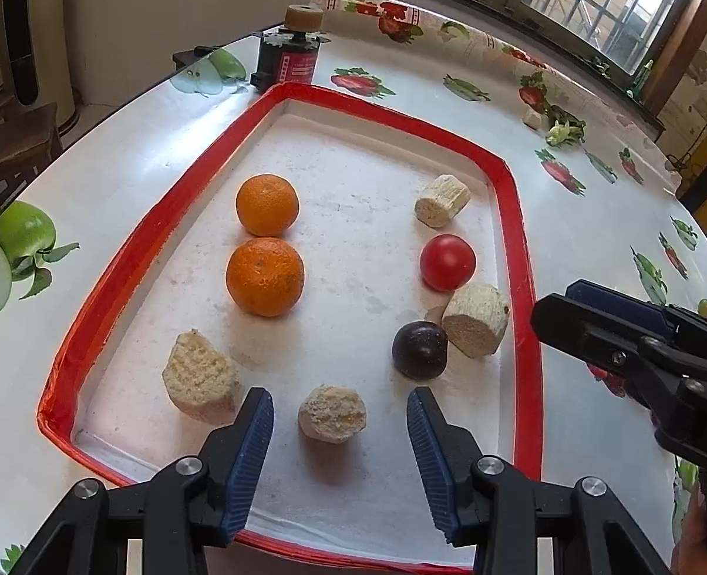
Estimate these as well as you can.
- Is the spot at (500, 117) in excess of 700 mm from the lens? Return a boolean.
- False
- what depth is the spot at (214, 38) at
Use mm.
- The camera is 1157 mm from the spot at (214, 38).
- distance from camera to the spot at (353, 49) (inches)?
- The depth is 17.8 in.
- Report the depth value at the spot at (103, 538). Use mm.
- Roughly 49 mm.
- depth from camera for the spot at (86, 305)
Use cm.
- Roughly 11.9 cm.
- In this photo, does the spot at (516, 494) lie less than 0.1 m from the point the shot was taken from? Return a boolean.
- True
